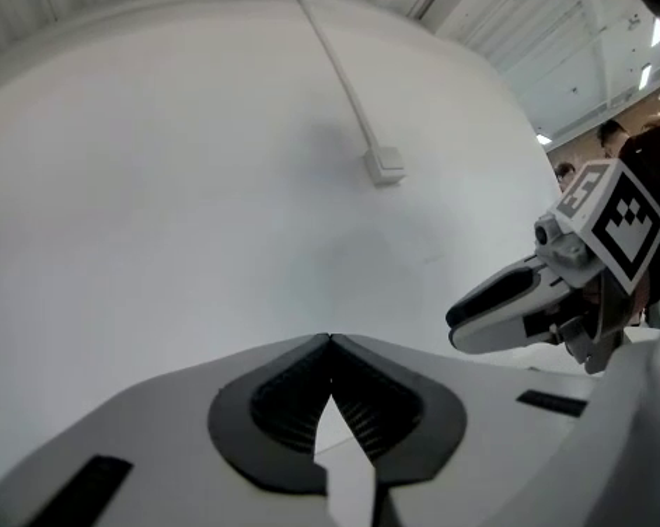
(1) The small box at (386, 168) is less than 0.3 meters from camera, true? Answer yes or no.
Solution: No.
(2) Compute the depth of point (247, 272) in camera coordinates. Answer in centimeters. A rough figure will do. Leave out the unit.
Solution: 37
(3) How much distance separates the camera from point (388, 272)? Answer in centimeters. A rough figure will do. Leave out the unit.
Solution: 48
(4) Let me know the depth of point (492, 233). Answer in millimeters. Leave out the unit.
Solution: 658
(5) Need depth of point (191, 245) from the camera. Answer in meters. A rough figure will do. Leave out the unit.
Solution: 0.34
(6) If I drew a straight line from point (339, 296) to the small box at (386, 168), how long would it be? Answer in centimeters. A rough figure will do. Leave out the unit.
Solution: 31
